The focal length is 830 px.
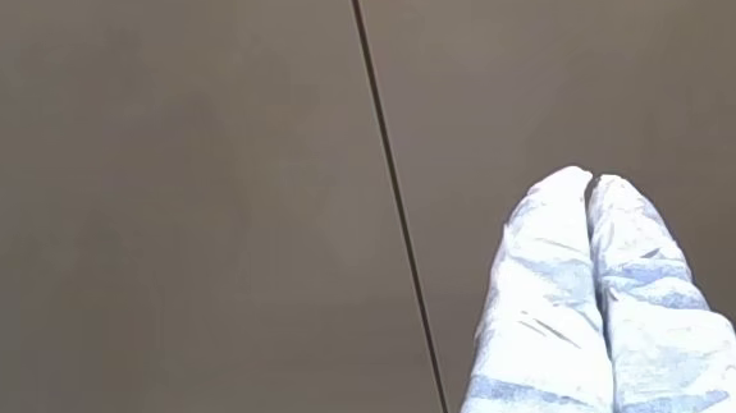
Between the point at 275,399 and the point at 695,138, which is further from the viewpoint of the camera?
the point at 275,399

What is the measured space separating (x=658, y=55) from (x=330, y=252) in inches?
13.15

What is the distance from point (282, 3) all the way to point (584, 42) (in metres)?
0.209

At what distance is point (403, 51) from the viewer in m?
0.608

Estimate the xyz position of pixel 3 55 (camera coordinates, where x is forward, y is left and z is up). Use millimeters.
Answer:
(635, 245, 103)

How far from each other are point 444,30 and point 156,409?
0.581 meters

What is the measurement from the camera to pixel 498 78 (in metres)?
0.618

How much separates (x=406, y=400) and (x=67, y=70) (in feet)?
1.633

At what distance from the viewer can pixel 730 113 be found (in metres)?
0.622

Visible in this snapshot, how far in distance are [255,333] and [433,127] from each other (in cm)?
31.7

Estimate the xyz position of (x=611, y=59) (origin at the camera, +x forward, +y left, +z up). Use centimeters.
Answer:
(59.7, -17.6, 10.8)

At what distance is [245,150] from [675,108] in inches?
13.18

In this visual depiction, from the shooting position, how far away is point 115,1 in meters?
0.599

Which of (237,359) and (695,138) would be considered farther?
(237,359)

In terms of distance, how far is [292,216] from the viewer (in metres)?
0.736

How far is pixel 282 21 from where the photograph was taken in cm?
59.9

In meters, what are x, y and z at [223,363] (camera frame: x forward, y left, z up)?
(0.895, 0.144, -0.161)

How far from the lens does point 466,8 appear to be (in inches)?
22.80

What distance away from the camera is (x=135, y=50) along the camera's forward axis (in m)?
0.626

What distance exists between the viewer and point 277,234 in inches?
29.64
